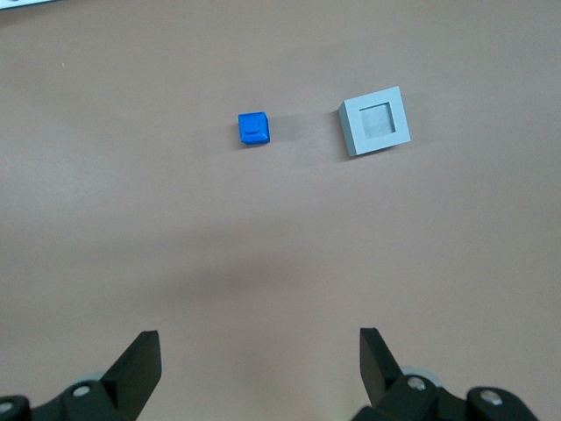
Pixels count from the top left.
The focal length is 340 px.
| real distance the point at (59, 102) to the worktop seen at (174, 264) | 0.377 metres |
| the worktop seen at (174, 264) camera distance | 0.655 metres |
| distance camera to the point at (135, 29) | 0.617 metres |
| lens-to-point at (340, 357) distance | 0.662 metres |
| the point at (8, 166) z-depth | 0.649 metres |
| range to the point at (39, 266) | 0.666 metres |
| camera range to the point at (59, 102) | 0.633 metres |
